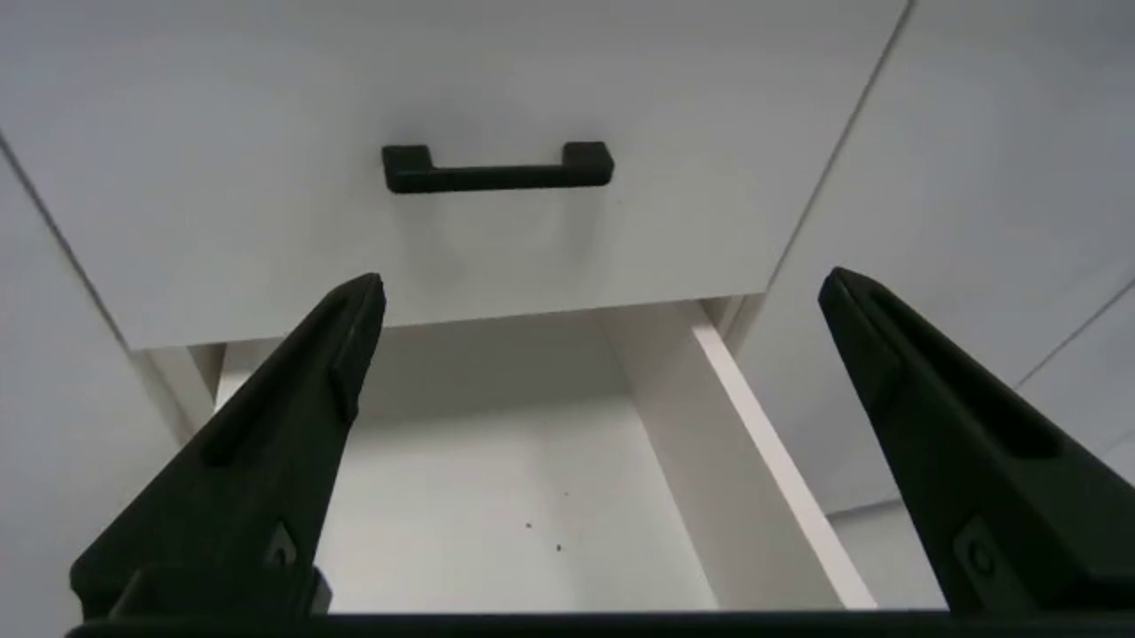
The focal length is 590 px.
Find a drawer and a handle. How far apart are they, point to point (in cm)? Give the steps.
Drawer: at (203, 116), depth: about 22.9 cm
Handle: at (586, 169), depth: about 27.8 cm
Offset in the image plane: about 15.3 cm
Depth offset = 27.8 - 22.9 = 4.9 cm
Total distance = sqrt(offset in the image plane^2 + depth offset^2) = sqrt(15.3^2 + 4.9^2) = 16.1 cm
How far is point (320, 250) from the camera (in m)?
0.284
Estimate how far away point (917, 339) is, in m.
0.102
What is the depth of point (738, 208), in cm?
34.4
